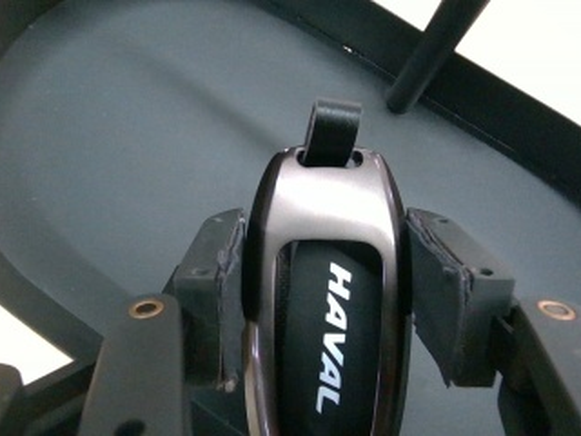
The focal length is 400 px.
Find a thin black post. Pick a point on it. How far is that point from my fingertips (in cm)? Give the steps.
Where the fingertips would meet: at (322, 240), depth ≈ 11.2 cm
Thin black post: at (449, 26), depth ≈ 11.7 cm
Ahead = object depth − fingertip depth = 11.7 − 11.2 = 0.5 cm
Right of the fingertips ≈ 3.8 cm
Down from the fingertips ≈ -6.4 cm
Straight-line distance = √(ahead² + right² + down²) = √(0.5² + 3.8² + (-6.4)²) = 7.5 cm
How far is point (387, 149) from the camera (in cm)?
16.4
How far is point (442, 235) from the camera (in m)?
0.084
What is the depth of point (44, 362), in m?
0.140
